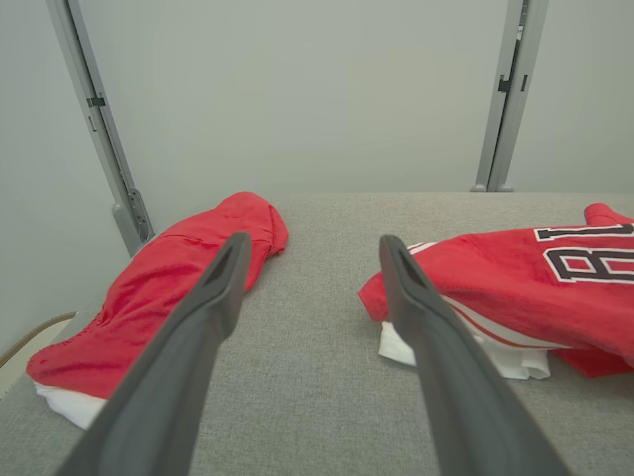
I'd like the distance from the camera to the red garment at (596, 291).
[A] 0.215 m [B] 0.468 m [C] 1.018 m [D] 2.213 m
[A]
Depth of the spot at (62, 59) from the viewer?
[A] 0.163 m [B] 0.619 m [C] 0.317 m
[B]
Estimate the camera's range to the spot at (574, 29).
[A] 0.366 m [B] 0.649 m
[B]
Which one is closer to the lens, the spot at (570, 63) or the spot at (349, 344), in this image?
[A] the spot at (349, 344) [B] the spot at (570, 63)
[A]
Give the depth of the spot at (515, 63) relative to the camera.
[A] 0.703 m [B] 0.374 m
[A]
Can you tell how far the spot at (92, 205) is from the camera?
[A] 2.962 m [B] 0.354 m [C] 1.459 m [D] 0.719 m
[D]
Give me the direct distance from the red garment at (596, 291) to the spot at (62, 59).
[A] 0.917 m [B] 1.784 m [C] 3.469 m [D] 0.472 m
[A]
